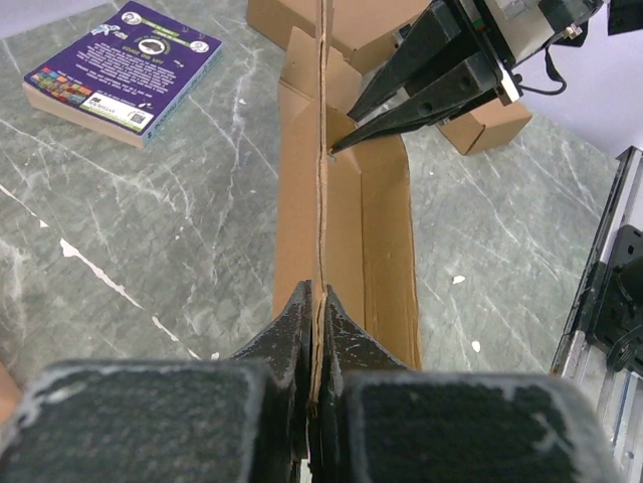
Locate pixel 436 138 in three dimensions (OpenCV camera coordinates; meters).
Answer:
(0.156, -0.142, 0.528)

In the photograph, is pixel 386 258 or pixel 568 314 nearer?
pixel 386 258

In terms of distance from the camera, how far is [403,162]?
1.043 ft

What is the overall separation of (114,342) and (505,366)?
1.152 feet

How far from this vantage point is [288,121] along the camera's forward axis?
317 millimetres

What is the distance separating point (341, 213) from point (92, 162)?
0.27 metres

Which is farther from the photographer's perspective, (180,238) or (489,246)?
(489,246)

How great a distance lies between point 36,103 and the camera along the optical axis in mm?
410

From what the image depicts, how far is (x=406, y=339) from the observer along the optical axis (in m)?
0.28

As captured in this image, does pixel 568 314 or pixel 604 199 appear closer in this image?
pixel 568 314

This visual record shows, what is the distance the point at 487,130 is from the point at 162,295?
1.370ft

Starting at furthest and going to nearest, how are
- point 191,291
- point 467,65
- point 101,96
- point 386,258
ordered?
1. point 101,96
2. point 191,291
3. point 386,258
4. point 467,65

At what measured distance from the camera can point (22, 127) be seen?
0.40 m

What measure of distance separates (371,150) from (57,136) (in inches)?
12.84

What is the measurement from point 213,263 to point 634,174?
0.61 m

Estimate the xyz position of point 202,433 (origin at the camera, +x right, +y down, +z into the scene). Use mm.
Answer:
(-10, 16, 34)

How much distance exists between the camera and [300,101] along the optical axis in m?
0.32

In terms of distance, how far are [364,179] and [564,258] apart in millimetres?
289

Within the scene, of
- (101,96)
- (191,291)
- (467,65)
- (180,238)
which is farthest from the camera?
(101,96)

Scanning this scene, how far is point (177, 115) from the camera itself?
1.489ft

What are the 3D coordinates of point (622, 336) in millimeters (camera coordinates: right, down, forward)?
(312, 95, 402)

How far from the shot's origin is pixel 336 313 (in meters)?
0.12

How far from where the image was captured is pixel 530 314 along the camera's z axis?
41.1cm
